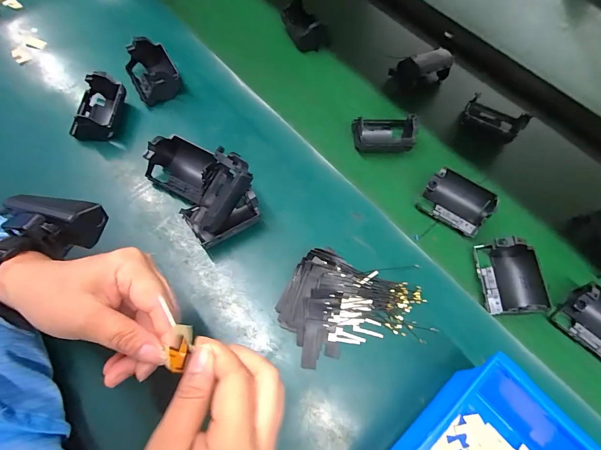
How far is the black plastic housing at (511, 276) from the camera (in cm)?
33.2
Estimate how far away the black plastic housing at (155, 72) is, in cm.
41.2
